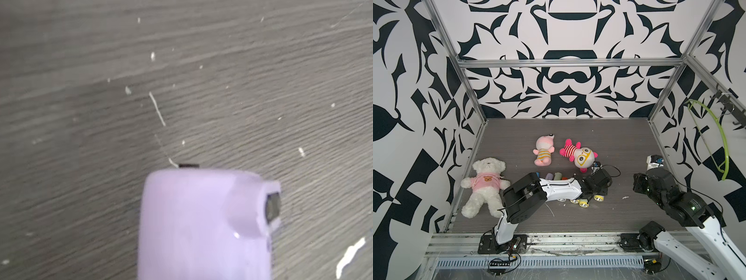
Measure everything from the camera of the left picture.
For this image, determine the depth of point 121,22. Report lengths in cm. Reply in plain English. Point 121,22 sits 14.2 centimetres from the camera.
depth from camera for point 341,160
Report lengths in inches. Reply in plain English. Measured from the camera, point 341,160 is 7.4 inches away.
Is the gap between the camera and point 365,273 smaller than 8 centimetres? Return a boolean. False
